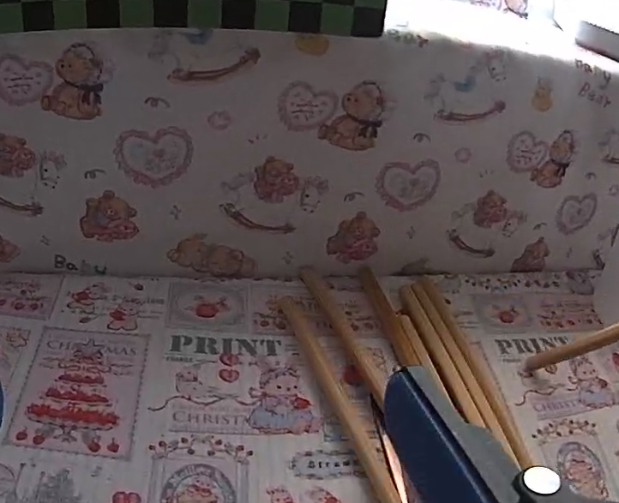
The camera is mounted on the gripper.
Range to the spot at pixel (415, 357)? No need to be exact.
Answer: 0.26 metres.
quick q: the spot at pixel (395, 163) under 0.17 metres from the cam? Return a boolean.
Answer: False
Along the camera's viewing axis, how much farther is the spot at pixel (428, 254) than the spot at pixel (465, 66)? No need to be exact.
Answer: 0.07 metres.
For this image, determine the depth of the spot at pixel (6, 20). No need to be exact.
Answer: 0.17 metres.
Determine the distance from the spot at pixel (363, 32) to the spot at pixel (465, 66). No need to be exact.
Answer: 0.07 metres.
Farther one, the spot at pixel (363, 32) or the spot at pixel (441, 10)?
Answer: The spot at pixel (441, 10).
